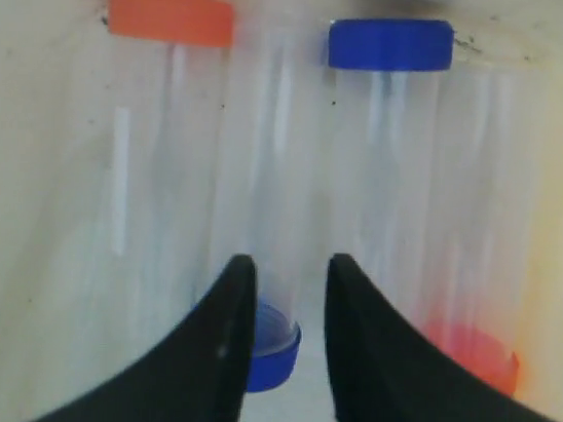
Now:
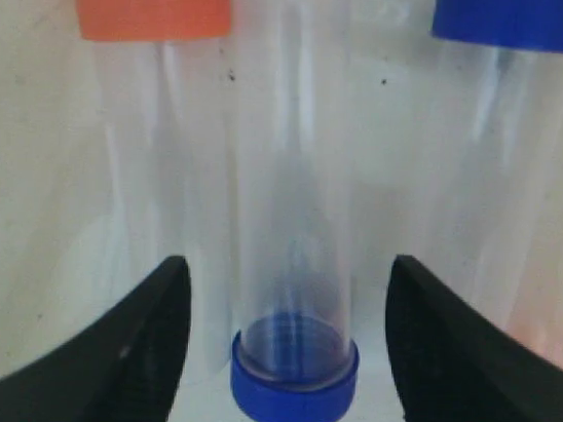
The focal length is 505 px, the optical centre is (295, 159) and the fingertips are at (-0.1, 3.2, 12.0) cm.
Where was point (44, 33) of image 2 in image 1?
[62, 49]
